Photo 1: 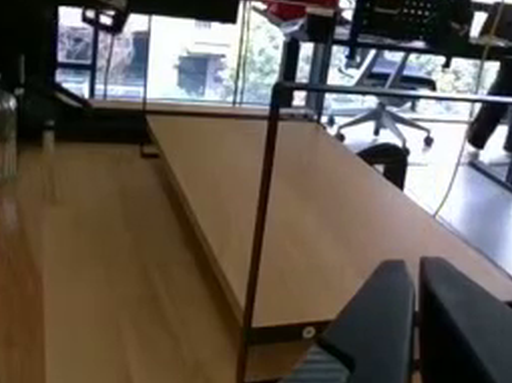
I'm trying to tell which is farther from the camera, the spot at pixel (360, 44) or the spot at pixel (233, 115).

spot at pixel (360, 44)

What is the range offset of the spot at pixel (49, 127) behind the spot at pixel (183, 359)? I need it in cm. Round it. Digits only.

32

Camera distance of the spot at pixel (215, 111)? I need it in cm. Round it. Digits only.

77

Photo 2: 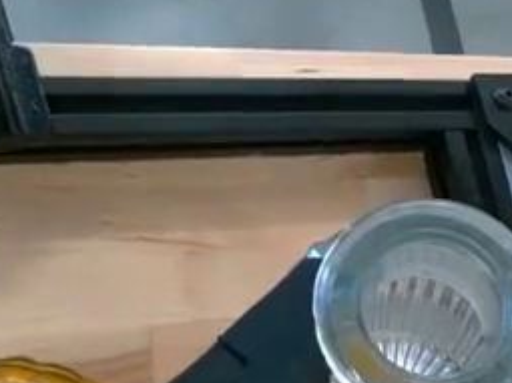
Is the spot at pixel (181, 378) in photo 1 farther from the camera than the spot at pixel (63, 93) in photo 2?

Yes.

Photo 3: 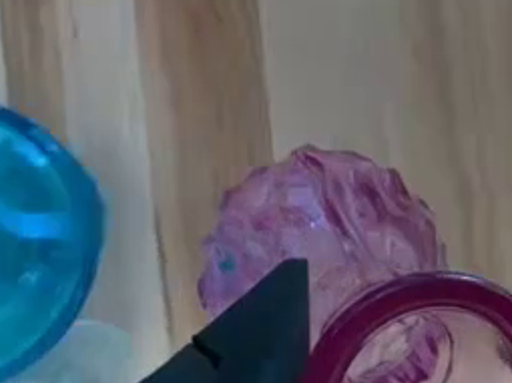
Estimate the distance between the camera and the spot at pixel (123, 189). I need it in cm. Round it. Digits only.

24

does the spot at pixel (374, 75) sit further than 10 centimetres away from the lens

Yes.

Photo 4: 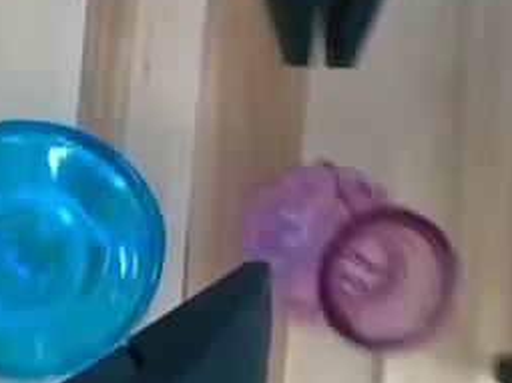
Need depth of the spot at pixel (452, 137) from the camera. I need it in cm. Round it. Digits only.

28

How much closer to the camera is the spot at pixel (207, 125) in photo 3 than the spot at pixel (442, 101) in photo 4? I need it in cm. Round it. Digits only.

4

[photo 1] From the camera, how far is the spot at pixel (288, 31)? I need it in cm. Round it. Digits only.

270

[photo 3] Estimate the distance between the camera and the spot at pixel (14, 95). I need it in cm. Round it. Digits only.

24

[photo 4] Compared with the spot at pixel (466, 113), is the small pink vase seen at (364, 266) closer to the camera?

Yes.

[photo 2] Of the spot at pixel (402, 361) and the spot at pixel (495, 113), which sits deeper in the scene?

spot at pixel (495, 113)

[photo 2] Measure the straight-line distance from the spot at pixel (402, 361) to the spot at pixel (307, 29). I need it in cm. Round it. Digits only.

129

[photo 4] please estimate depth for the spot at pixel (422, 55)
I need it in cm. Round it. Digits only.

28

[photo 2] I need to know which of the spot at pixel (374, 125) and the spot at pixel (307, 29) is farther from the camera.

spot at pixel (307, 29)

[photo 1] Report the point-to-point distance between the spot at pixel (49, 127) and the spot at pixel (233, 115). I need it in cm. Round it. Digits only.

20

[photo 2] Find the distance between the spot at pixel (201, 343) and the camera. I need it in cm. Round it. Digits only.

20

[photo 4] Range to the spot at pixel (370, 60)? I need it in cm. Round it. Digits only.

27

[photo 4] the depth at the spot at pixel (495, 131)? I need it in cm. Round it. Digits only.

28

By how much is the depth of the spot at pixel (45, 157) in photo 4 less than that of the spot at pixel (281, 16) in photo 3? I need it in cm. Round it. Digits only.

6

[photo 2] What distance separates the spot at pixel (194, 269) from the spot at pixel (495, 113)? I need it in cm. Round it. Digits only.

12

